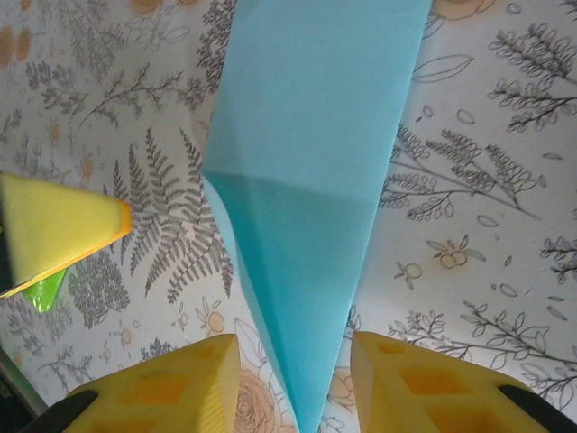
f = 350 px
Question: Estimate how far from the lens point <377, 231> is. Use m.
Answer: 0.139 m

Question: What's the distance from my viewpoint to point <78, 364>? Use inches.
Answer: 10.1 in

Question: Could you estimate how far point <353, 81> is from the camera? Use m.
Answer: 0.143 m

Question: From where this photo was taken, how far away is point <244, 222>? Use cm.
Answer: 17.3 cm

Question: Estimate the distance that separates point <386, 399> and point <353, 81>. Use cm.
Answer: 11.9 cm

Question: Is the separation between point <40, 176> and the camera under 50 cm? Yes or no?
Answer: yes

